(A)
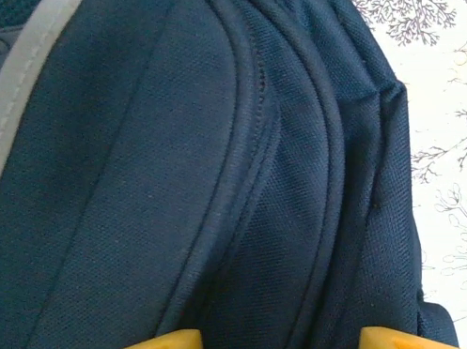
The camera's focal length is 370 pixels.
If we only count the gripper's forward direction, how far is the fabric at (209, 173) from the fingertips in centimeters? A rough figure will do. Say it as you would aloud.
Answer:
Two centimetres
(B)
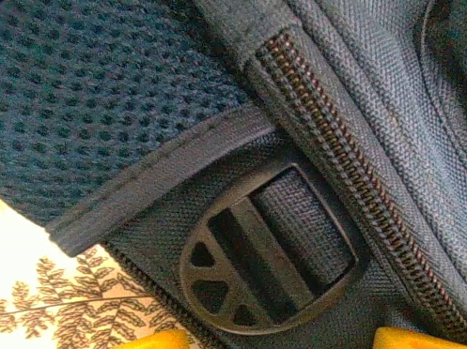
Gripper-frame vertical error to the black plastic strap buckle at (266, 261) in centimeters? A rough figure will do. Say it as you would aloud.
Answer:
Three centimetres up
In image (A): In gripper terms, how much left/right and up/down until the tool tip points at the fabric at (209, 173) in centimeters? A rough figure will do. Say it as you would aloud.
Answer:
Two centimetres to the left / four centimetres up
